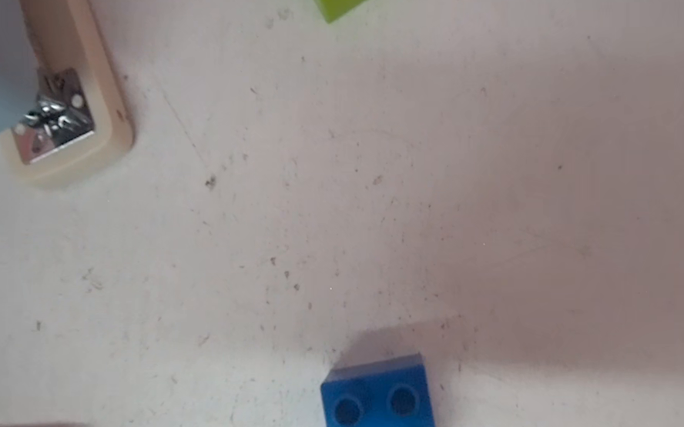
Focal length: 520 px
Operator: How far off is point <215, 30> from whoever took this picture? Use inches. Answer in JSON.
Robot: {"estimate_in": 7.5}
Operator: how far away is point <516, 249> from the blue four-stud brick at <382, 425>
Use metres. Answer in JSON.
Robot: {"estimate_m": 0.069}
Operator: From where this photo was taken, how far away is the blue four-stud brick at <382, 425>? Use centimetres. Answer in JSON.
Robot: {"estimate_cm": 14.9}
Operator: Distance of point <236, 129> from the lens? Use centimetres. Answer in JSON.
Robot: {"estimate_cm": 18.5}
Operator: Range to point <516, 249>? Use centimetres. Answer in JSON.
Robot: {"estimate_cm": 16.8}
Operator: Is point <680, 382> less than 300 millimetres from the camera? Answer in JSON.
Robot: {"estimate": true}
